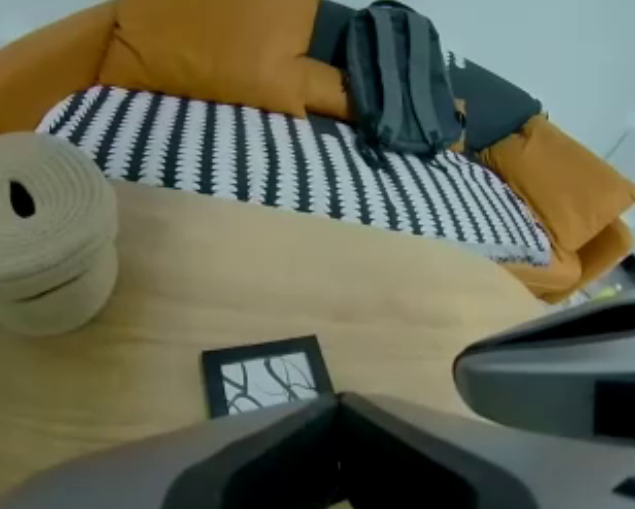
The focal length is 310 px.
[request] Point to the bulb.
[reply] bulb not visible
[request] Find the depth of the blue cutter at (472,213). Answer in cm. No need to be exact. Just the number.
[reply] not in view
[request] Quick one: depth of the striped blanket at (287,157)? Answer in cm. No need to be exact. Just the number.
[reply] 62
